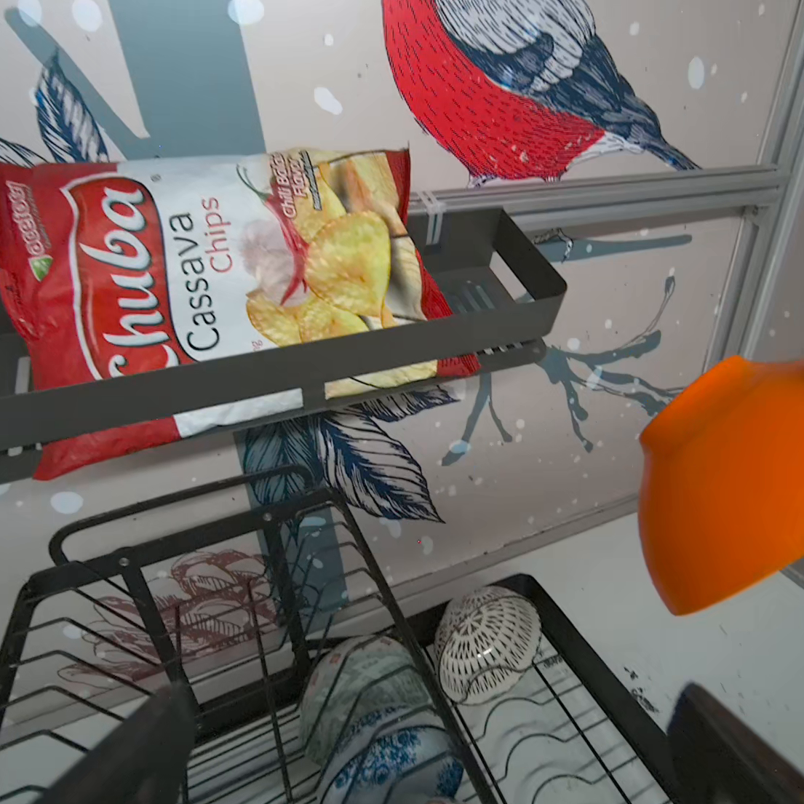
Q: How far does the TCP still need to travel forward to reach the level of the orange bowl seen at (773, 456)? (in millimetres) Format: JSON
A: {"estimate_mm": 64}
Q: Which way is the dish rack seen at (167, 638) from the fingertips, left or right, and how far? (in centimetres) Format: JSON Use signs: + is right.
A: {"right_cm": -19}
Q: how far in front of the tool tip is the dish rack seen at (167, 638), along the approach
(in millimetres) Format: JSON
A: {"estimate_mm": 211}
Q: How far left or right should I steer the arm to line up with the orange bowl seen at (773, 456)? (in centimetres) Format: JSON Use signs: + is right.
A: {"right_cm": 11}
